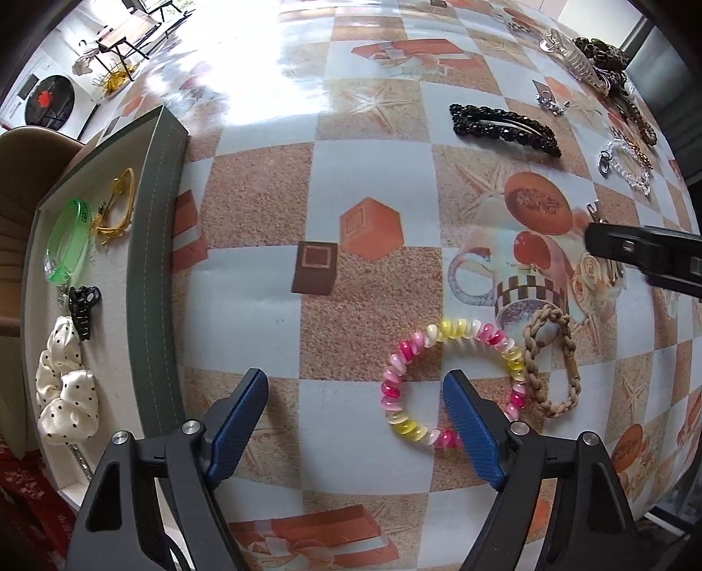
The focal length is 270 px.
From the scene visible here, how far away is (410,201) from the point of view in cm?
12.9

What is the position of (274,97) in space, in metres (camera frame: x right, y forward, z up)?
(-0.055, 0.142, 0.140)

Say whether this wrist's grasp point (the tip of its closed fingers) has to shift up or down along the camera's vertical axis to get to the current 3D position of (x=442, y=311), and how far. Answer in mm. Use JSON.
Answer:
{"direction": "up", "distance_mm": 30}

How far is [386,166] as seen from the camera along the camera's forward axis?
0.431 feet

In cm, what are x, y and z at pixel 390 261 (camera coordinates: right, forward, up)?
(1.7, 12.6, 1.8)

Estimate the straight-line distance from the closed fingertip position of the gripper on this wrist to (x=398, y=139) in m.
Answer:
0.129

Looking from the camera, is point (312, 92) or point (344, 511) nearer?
point (344, 511)

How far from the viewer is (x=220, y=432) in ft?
0.212

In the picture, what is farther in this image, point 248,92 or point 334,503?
point 248,92

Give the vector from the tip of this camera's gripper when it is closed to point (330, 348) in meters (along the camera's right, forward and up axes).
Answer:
(-0.011, -0.008, 0.013)

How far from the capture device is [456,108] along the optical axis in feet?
0.429

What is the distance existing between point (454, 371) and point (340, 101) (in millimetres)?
169

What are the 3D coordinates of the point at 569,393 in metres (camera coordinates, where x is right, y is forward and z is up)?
(0.124, 0.112, -0.053)

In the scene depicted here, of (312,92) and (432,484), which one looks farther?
(312,92)

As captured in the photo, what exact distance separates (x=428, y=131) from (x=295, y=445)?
186mm

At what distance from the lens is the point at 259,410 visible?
0.099 m

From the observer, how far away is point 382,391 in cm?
11.3

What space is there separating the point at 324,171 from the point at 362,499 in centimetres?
17.3

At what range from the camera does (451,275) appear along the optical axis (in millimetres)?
124

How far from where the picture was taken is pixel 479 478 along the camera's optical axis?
0.363 feet

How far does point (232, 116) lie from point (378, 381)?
191 mm

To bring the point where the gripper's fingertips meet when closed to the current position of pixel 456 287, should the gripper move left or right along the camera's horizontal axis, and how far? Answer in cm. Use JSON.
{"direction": "right", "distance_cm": 4.9}

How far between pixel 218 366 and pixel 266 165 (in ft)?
0.370

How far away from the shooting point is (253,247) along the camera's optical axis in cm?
13.0

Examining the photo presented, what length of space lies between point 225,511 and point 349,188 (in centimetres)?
20.1
